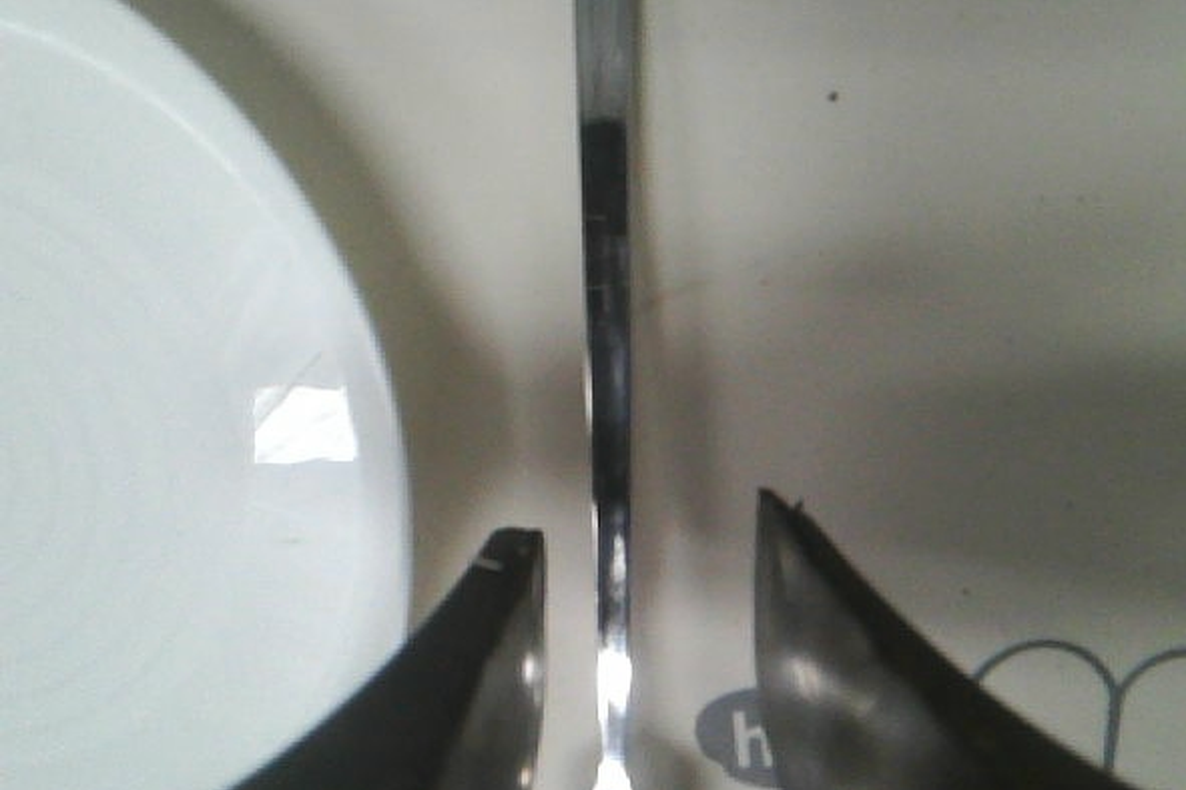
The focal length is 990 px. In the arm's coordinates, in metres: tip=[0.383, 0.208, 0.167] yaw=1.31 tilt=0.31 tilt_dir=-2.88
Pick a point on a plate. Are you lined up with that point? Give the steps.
Plate: at (207, 522)
Going straight down, the gripper lands at: (701, 496)
Offset right in the picture ≈ -0.082 m
Offset up in the picture ≈ -0.003 m
Picture right, in the arm's axes = (cos(yaw), sin(yaw)) = (cos(1.31), sin(1.31)) = (0.258, 0.966)
Picture up, in the arm's axes = (-sin(yaw), cos(yaw)) = (-0.966, 0.258)
Move = offset right * picture right + offset up * picture up = -0.082 * (0.258, 0.966) + (-0.003) * (-0.966, 0.258) = (-0.018, -0.080) m
New position = tip + move = (0.383, 0.208) + (-0.018, -0.080) = (0.365, 0.128) m
Length of the move = sqrt((-0.018)^2 + (-0.080)^2) = 0.082 m
Lined up (within 0.02 m)? 0.082 >= 0.02, so no
